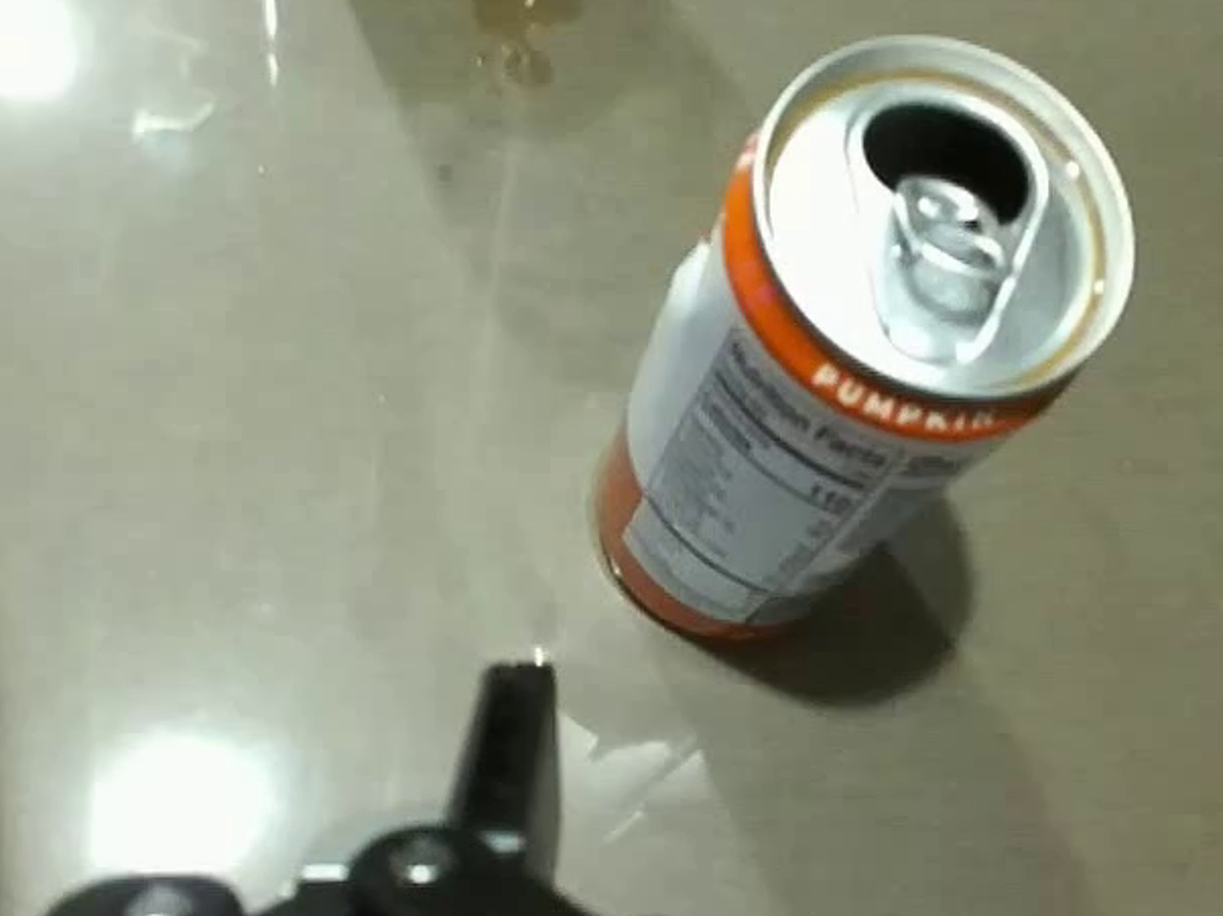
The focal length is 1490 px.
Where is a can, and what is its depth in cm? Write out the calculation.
Position in the image: (892, 303)
Opposite edges: (711, 230), (978, 459)
Size in pixels = sqrt((978 - 711)^2 + (459 - 230)^2) = 352 px
Physical size ≈ 5.0 cm
Depth = focal length * physical size / size in pixels = 1490 * 5.0 / 352 = 21.2 cm
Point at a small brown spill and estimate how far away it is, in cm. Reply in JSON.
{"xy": [523, 5], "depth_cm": 34.9}
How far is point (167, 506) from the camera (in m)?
0.299
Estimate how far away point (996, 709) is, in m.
0.323
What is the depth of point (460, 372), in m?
0.320
